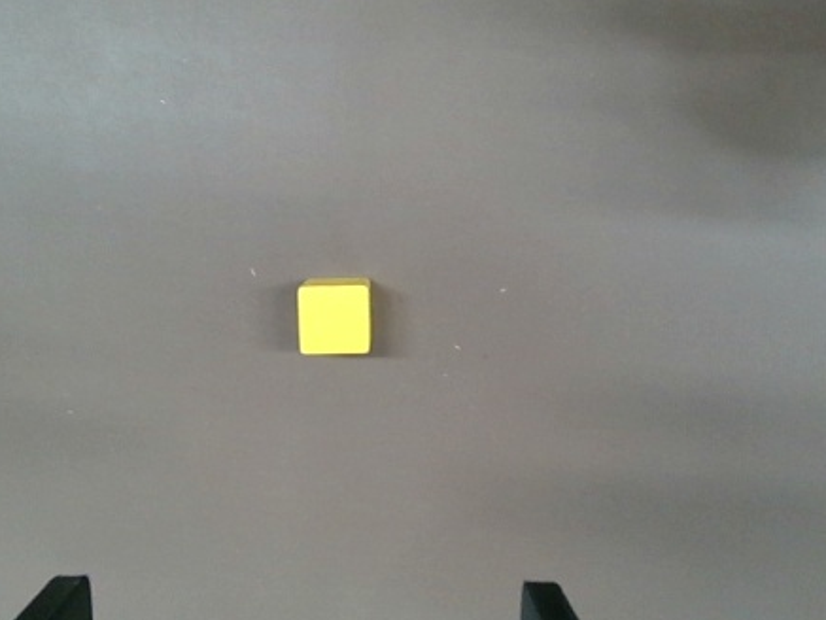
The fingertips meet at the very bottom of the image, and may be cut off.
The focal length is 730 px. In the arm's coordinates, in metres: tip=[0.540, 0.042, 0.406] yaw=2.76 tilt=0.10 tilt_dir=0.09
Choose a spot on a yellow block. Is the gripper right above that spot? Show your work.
Yellow block: at (335, 316)
Going straight down, the gripper lands at: (390, 325)
Gap right in the picture ≈ -0.037 m
Gap up in the picture ≈ 0.014 m
Picture right, in the arm's axes = (cos(yaw), sin(yaw)) = (cos(2.76), sin(2.76)) = (-0.928, 0.372)
Picture up, in the arm's axes = (-sin(yaw), cos(yaw)) = (-0.372, -0.928)
Move = gap right × picture right + gap up × picture up = -0.037 × (-0.928, 0.372) + 0.014 × (-0.372, -0.928) = (0.029, -0.027) m
New position = tip + move = (0.540, 0.042) + (0.029, -0.027) = (0.569, 0.015) m
Distance to move = √(0.029² + (-0.027)²) = 0.040 m
Lined up (within 0.02 m)? 0.040 ≥ 0.02, so no
